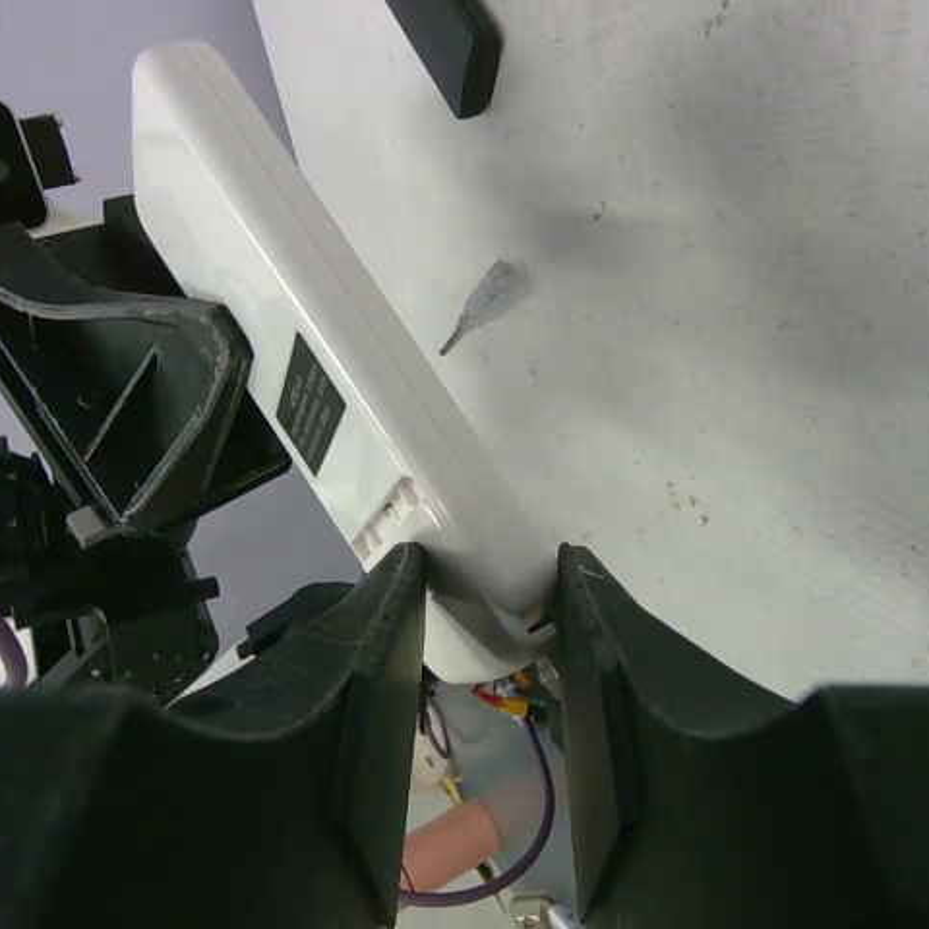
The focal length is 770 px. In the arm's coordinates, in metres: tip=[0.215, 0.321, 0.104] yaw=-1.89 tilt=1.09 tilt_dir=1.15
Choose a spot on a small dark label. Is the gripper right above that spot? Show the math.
Small dark label: pixel (308, 411)
Going straight down, the gripper lands at: (856, 407)
Gap right in the image ≈ -0.038 m
Gap up in the image ≈ 0.018 m
Image right, in the arm's axes = (cos(yaw), sin(yaw)) = (cos(-1.89), sin(-1.89)) = (-0.314, -0.949)
Image up, in the arm's axes = (-sin(yaw), cos(yaw)) = (0.949, -0.314)
Move = gap right × image right + gap up × image up = -0.038 × (-0.314, -0.949) + 0.018 × (0.949, -0.314) = (0.029, 0.030) m
Target = tip + move = (0.215, 0.321) + (0.029, 0.030) = (0.244, 0.351) m
Length of the move = √(0.029² + 0.030²) = 0.042 m
Lined up (within 0.02 m)? 0.042 ≥ 0.02, so no
